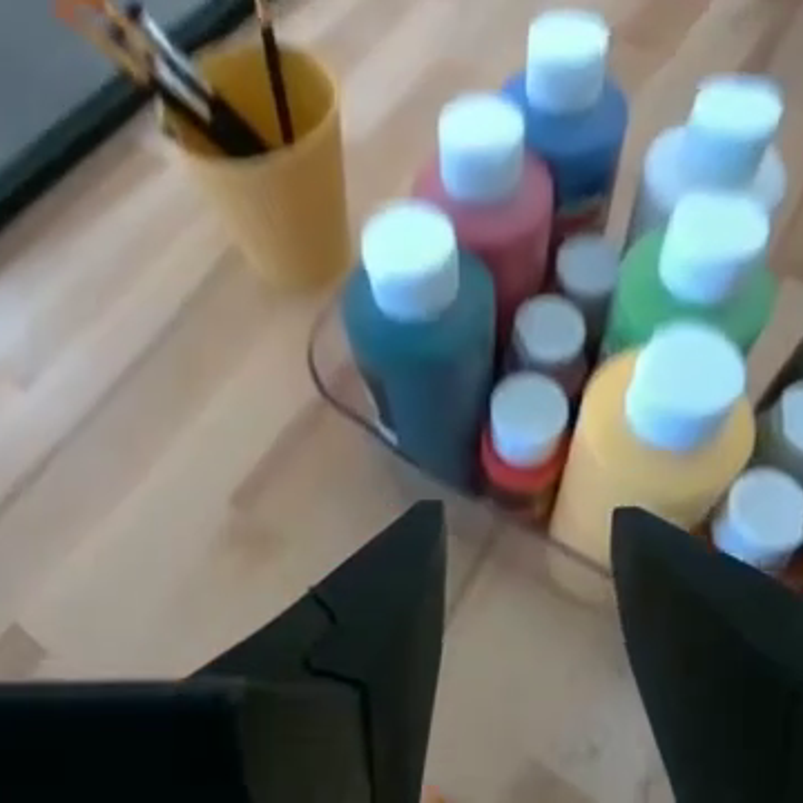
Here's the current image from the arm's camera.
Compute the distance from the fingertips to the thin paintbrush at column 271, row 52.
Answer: 11.7 inches
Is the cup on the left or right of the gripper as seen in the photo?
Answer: left
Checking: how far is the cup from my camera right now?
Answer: 13.0 inches
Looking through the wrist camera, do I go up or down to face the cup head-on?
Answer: up
